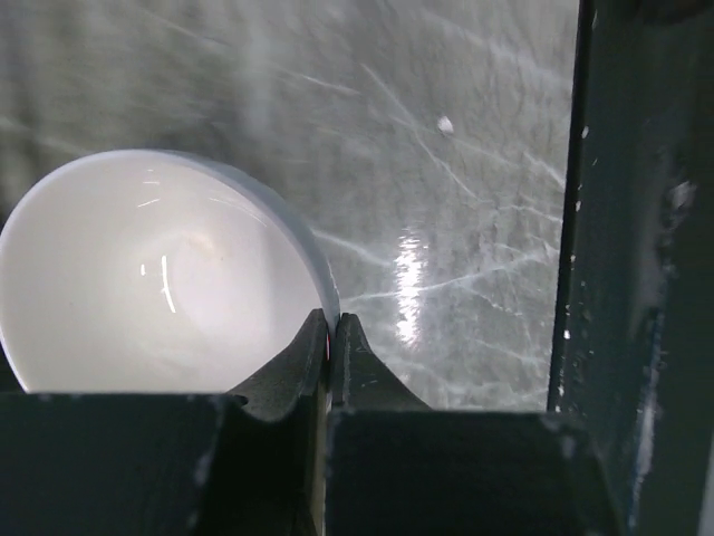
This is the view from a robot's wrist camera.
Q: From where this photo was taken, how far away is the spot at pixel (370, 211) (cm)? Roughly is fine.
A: 24 cm
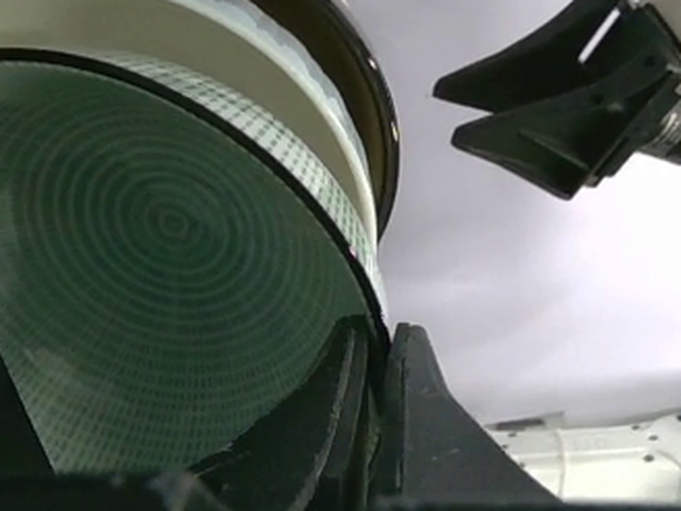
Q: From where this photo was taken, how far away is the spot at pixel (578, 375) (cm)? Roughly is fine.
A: 98 cm
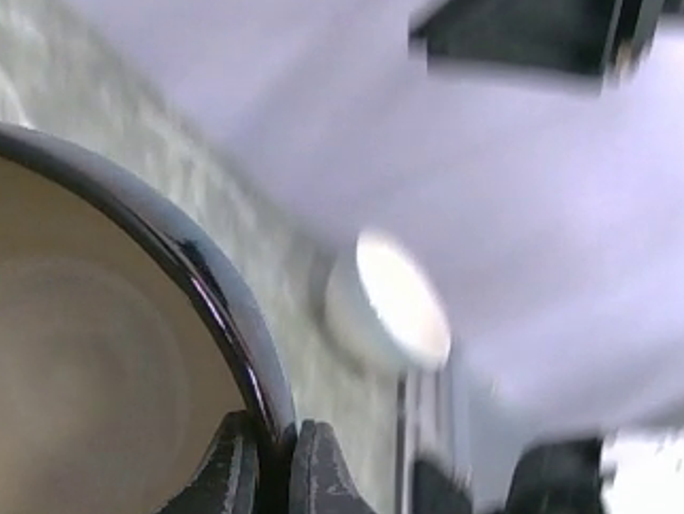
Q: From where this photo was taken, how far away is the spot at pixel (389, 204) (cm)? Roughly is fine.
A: 76 cm
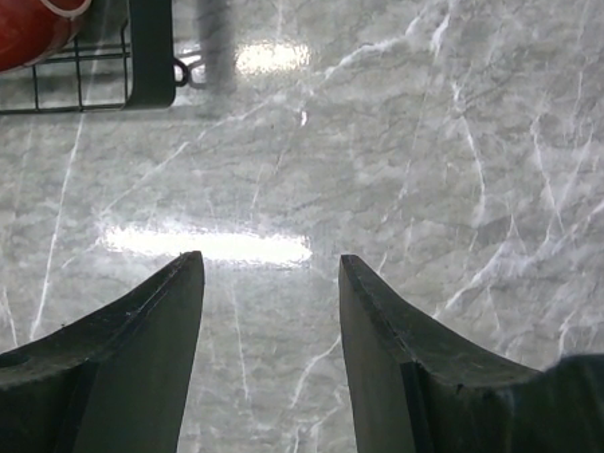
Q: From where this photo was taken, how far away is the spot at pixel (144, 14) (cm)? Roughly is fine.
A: 28 cm
